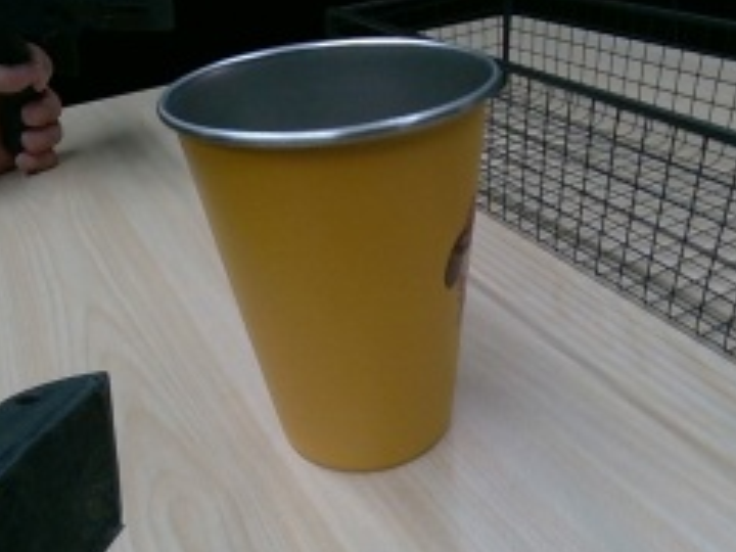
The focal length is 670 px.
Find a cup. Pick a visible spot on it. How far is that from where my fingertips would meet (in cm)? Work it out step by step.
Where the fingertips would meet: pixel (422, 385), depth ~ 11.2 cm
Cup: pixel (351, 256), depth ~ 15.7 cm
Forward = object depth - fingertip depth = 15.7 - 11.2 = 4.5 cm
Right of the fingertips ~ -1.3 cm
Down from the fingertips ~ -2.8 cm
Total distance = sqrt(forward**2 + right**2 + down**2) = sqrt(4.5**2 + (-1.3)**2 + (-2.8)**2) = 5.5 cm
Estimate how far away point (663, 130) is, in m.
0.428
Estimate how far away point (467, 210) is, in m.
0.170
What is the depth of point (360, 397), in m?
0.188
